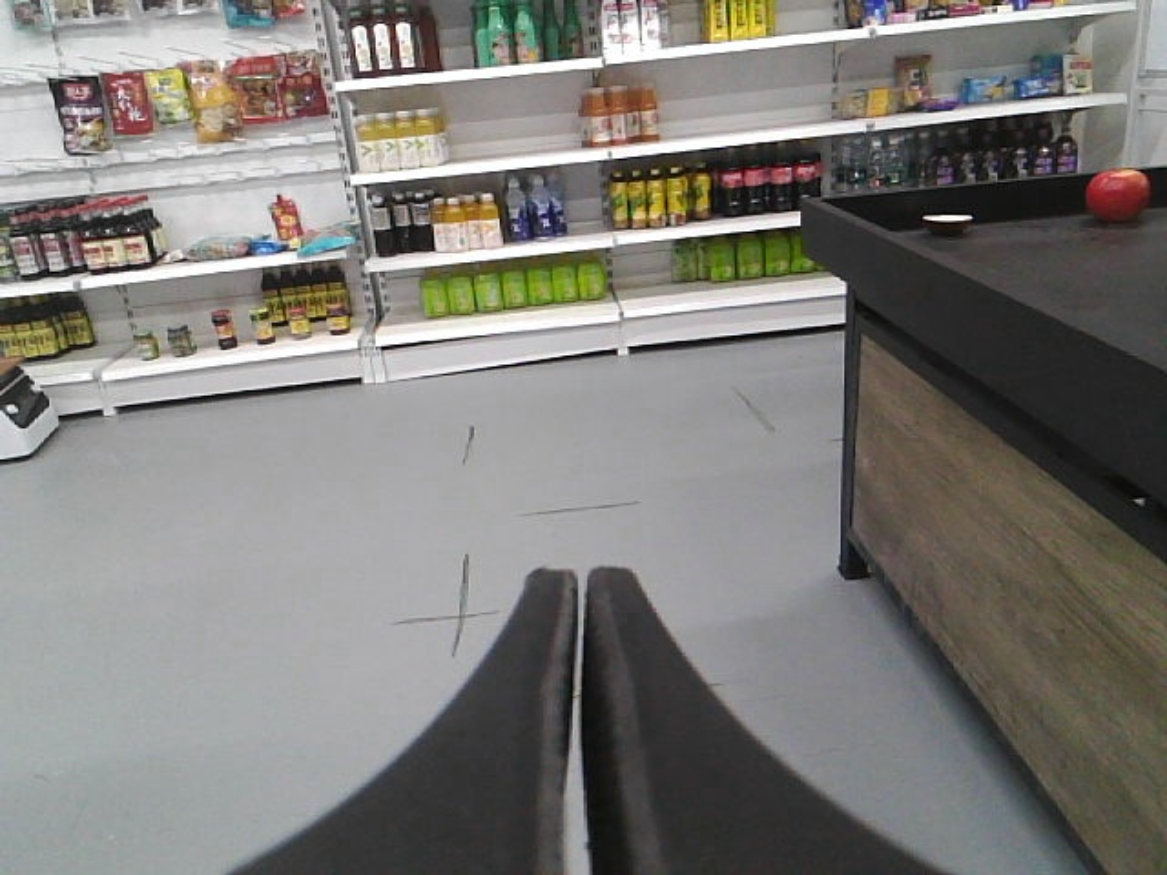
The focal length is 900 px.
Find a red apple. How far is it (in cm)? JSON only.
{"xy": [1116, 192], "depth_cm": 151.7}
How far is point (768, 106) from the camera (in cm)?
342.4
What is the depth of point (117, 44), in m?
3.166
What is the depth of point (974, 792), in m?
1.291
